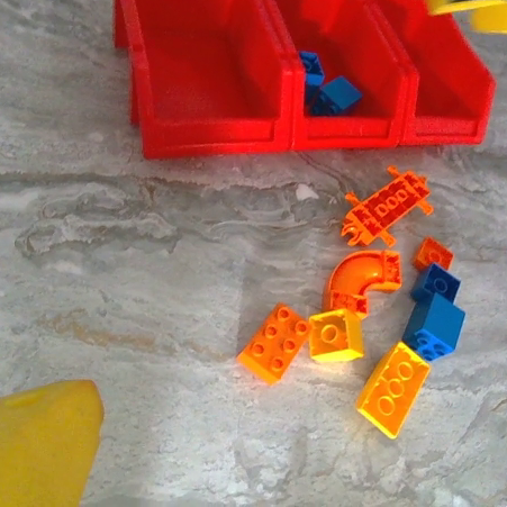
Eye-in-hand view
Measuring horizontal pixel position from the image's left edge, is the blue lego located at (432, 335) nearer to that edge than the orange brick located at (269, 354)? no
Suppose a tracker confused the two and placed the orange brick located at (269, 354) at the blue lego located at (432, 335)'s location. In the image, is its error toward the right or left? right
